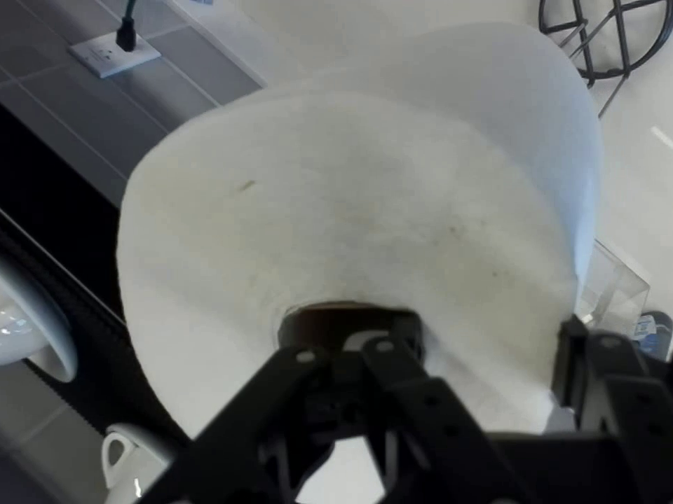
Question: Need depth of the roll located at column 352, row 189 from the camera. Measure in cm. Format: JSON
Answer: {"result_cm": 13.5}

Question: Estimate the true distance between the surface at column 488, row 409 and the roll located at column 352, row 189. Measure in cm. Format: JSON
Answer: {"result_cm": 7.5}

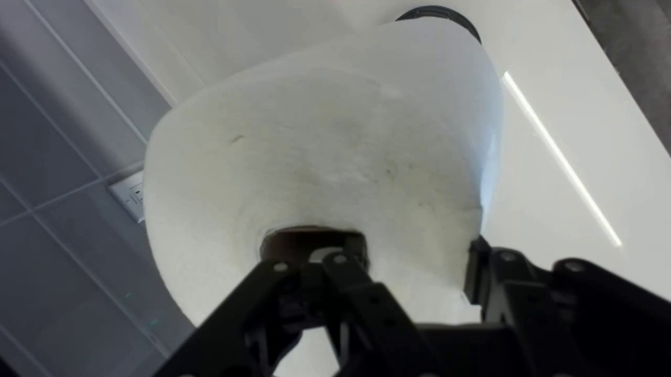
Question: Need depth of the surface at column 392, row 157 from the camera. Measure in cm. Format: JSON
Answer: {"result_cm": 13.5}

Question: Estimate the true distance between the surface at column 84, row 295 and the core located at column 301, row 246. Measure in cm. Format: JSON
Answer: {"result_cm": 105.8}

